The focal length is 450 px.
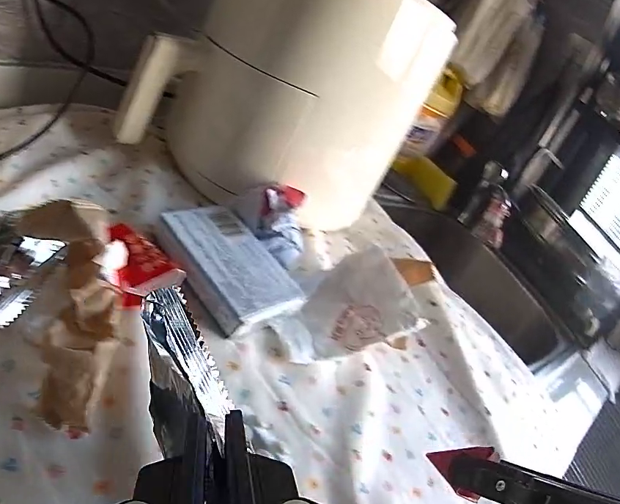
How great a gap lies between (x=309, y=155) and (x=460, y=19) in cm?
49.7

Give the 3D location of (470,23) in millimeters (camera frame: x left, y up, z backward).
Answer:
(-286, 383, -656)

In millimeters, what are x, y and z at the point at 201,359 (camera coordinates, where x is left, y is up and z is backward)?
(35, -35, -141)

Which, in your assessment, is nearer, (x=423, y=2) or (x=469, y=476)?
(x=469, y=476)

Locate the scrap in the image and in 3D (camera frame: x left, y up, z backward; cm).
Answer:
(456, 461), at (-8.7, -11.1, -22.3)

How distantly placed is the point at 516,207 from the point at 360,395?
62.7cm

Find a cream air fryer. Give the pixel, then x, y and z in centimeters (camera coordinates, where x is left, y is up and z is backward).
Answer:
[306,98], at (-0.1, 12.3, -35.1)

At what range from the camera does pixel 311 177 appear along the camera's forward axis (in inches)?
15.82

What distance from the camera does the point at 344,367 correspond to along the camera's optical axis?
0.319 meters

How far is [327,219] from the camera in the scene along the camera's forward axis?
454 millimetres

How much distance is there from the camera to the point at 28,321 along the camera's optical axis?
0.192 meters

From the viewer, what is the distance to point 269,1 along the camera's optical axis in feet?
1.057

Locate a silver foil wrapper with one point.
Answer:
[180,348]

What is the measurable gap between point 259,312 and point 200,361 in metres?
0.146

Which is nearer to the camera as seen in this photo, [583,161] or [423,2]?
[423,2]

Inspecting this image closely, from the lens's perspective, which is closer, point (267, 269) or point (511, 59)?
point (267, 269)

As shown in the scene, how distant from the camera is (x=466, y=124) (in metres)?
0.858

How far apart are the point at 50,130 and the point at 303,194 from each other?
0.819ft

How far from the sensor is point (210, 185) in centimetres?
39.6

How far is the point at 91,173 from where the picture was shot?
0.362m
